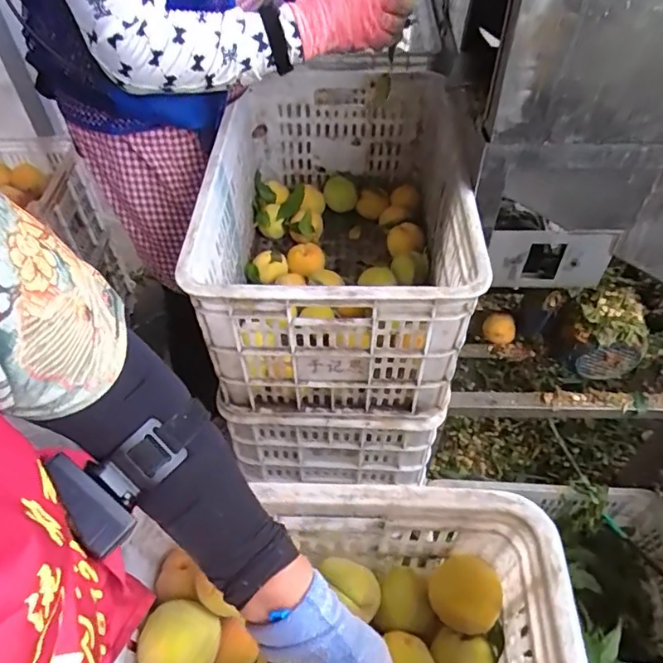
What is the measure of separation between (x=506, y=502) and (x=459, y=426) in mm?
1203

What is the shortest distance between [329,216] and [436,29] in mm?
375

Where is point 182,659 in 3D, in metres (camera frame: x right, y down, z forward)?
(-0.115, 0.254, 0.419)

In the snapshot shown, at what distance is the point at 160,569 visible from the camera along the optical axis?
1.643 ft

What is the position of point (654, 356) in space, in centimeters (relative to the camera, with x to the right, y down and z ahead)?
(72.4, 5.7, 121.0)

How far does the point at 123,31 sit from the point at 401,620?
2.218 ft

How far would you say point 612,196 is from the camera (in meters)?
0.731

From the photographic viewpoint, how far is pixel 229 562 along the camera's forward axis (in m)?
0.360

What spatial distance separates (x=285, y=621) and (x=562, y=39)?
0.593 m

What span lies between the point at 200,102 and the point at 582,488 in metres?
1.094

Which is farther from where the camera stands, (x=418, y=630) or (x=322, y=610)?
(x=418, y=630)

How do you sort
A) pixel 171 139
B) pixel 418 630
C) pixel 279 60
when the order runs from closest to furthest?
1. pixel 418 630
2. pixel 279 60
3. pixel 171 139

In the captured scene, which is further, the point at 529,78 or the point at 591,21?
the point at 529,78

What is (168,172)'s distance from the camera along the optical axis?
0.849 m

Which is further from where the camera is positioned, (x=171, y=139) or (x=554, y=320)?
(x=554, y=320)

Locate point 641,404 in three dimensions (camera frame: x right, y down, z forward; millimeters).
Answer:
(647, 153, 1124)

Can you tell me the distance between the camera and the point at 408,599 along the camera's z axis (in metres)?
0.524

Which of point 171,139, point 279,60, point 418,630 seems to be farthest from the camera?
point 171,139

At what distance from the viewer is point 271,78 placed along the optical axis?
90.8 cm

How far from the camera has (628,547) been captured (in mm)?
1242

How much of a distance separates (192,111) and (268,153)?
0.235 meters

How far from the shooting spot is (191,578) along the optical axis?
0.490 metres

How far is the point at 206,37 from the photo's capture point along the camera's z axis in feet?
2.042
